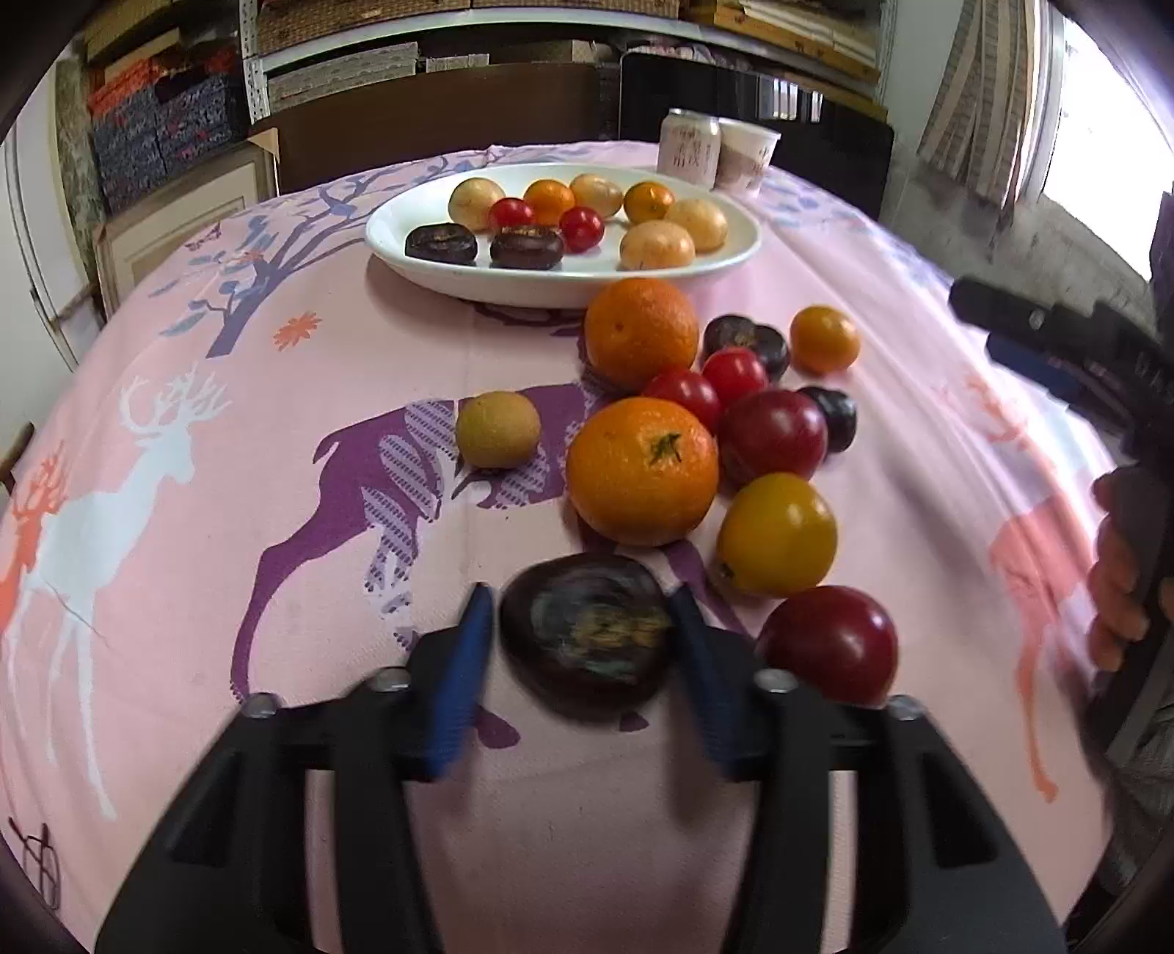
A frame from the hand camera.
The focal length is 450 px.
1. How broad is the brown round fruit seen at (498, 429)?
I'd say 2.9 cm.
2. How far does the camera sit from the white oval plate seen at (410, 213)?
That's 26.6 cm.
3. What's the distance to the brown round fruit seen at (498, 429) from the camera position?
The depth is 14.4 cm.
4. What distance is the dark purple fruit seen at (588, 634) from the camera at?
10.3 cm or so.
